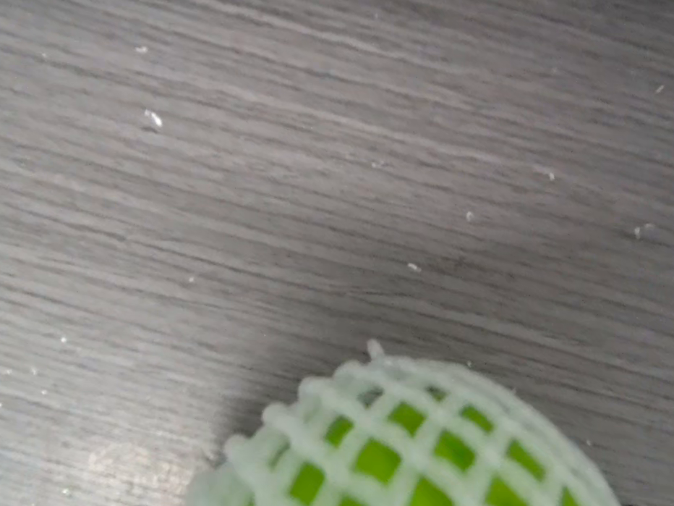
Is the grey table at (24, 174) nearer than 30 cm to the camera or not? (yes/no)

yes

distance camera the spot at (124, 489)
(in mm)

120

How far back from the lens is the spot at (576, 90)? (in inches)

4.1

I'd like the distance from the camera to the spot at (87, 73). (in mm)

118

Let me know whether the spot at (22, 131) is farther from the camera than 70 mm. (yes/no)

yes

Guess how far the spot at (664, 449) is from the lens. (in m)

0.104

